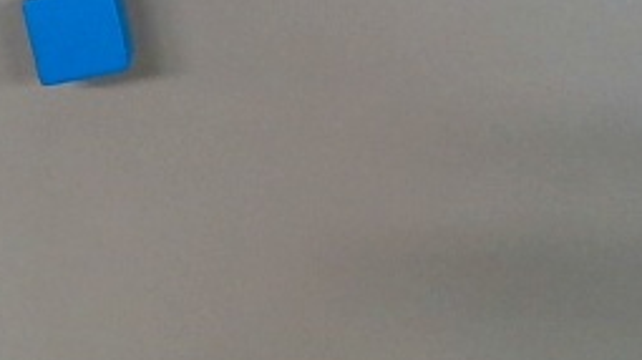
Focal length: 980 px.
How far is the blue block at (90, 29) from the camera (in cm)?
53.6
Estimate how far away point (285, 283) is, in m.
0.60
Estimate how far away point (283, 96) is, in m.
0.57
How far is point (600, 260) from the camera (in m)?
0.59
